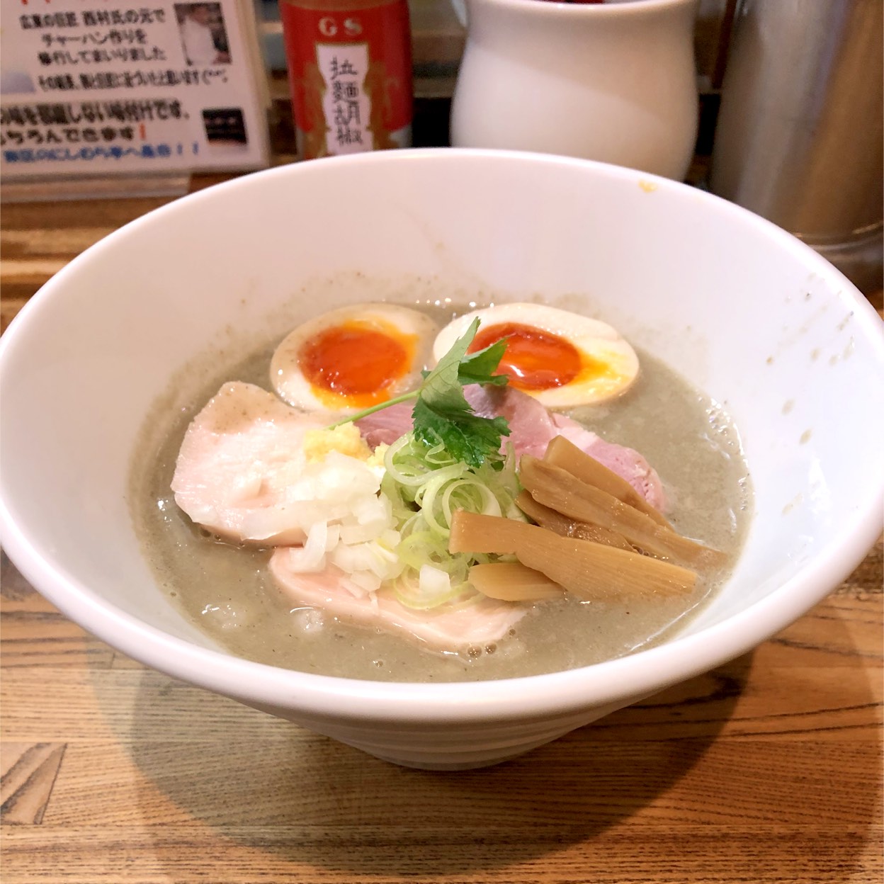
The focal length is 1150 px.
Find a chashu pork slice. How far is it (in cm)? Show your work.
Position in the image: (528, 434)
Opposite edges: (362, 418), (656, 471)
Apparent size = √((656 - 362)² + (471 - 418)²) = 299 px
Physical size ≈ 7.6 cm
Depth = focal length · physical size / apparent size = 1150 · 7.6 / 299 = 29.2 cm
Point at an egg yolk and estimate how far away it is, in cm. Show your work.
Position in the image: (532, 355)
Opposite edges: (476, 335), (581, 373)
Apparent size = √((581 - 476)² + (373 - 335)²) = 112 px
Physical size ≈ 3.2 cm
Depth = focal length · physical size / apparent size = 1150 · 3.2 / 112 = 32.9 cm
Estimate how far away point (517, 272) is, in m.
0.336
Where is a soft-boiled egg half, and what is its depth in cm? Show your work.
Position in the image: (550, 353)
Opposite edges: (448, 324), (637, 376)
Apparent size = √((637 - 448)² + (376 - 324)²) = 196 px
Physical size ≈ 5.6 cm
Depth = focal length · physical size / apparent size = 1150 · 5.6 / 196 = 32.9 cm
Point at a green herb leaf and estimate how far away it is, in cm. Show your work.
Position in the image: (455, 406)
Opposite edges: (451, 453), (476, 319)
Apparent size = √((476 - 451)² + (453 - 319)²) = 136 px
Physical size ≈ 3.1 cm
Depth = focal length · physical size / apparent size = 1150 · 3.1 / 136 = 26.2 cm
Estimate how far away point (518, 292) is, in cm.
34.0
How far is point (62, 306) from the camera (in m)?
0.267
